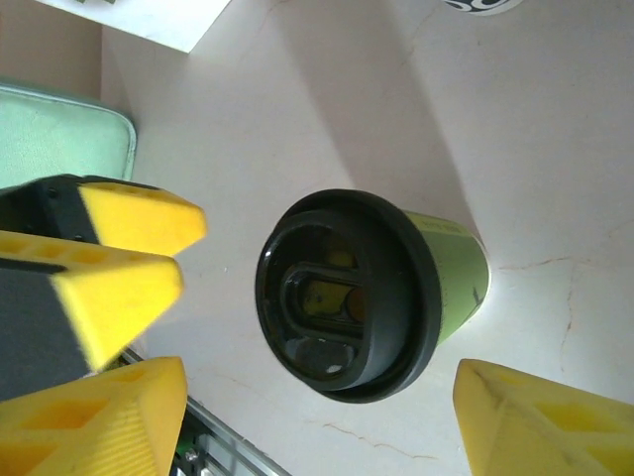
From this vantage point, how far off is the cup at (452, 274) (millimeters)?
about 169 mm
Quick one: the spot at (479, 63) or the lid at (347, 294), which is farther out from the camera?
the spot at (479, 63)
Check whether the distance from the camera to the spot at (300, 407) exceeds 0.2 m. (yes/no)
yes
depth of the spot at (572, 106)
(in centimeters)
about 19.5 cm
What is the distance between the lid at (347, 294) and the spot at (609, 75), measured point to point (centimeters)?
about 16.7 cm
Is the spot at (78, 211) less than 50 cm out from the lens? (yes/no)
yes
